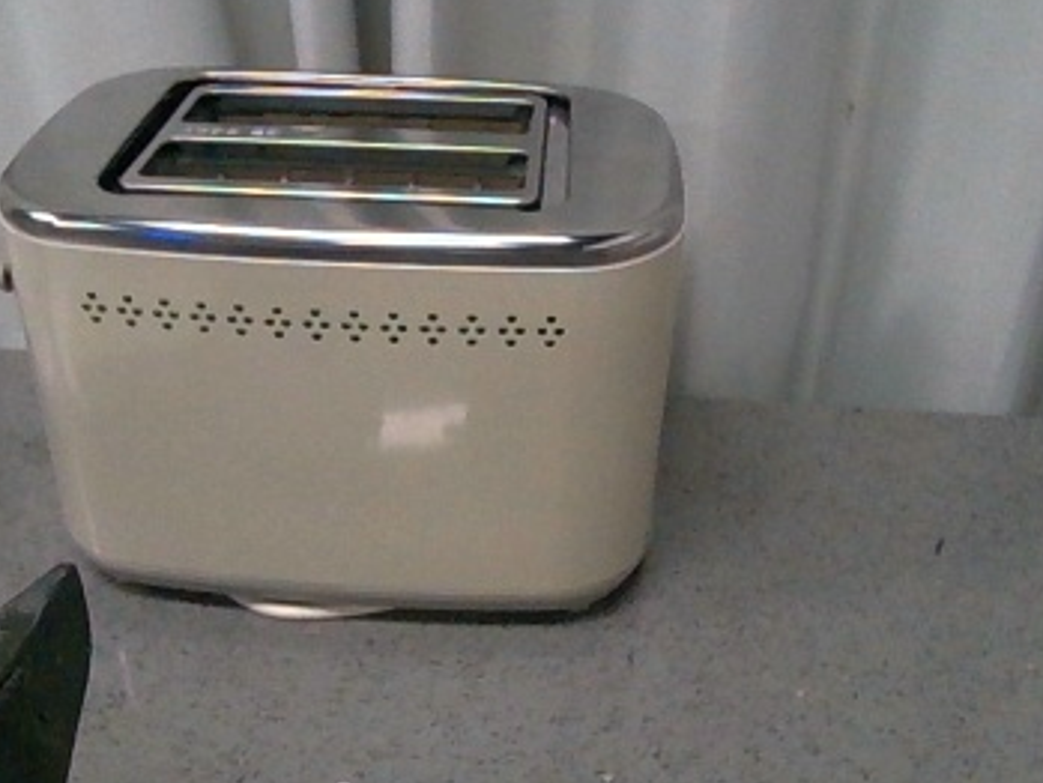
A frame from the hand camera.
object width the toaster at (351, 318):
0.234 m.
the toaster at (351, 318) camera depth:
0.409 m.
